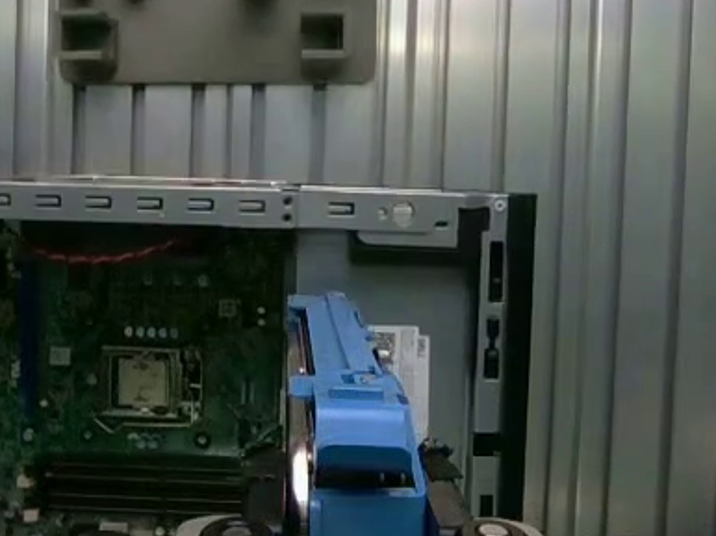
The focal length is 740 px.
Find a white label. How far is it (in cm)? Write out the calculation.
Location: (403, 345)
Edge pixels: (398, 327), (428, 425)
Apparent size = √((428 − 398)² + (425 − 327)²) = 102 px
True size ≈ 4.6 cm
Depth = focal length × true size ÷ apparent size = 740 × 4.6 ÷ 102 = 33.4 cm
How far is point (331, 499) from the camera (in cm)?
13.0
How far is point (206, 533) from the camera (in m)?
0.111
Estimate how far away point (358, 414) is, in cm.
13.9
